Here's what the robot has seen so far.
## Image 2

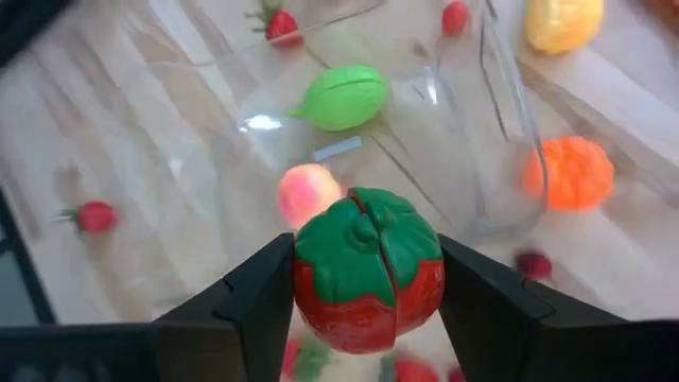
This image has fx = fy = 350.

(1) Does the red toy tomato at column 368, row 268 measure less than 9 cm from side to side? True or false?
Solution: True
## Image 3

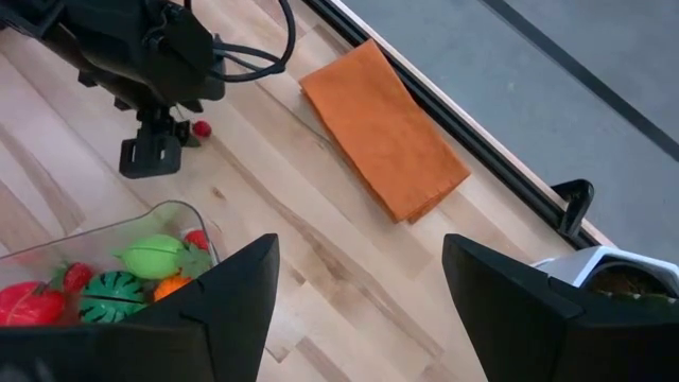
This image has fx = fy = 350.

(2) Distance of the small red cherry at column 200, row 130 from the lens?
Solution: 44.3 cm
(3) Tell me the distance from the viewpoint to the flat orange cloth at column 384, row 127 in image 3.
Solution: 46.0 cm
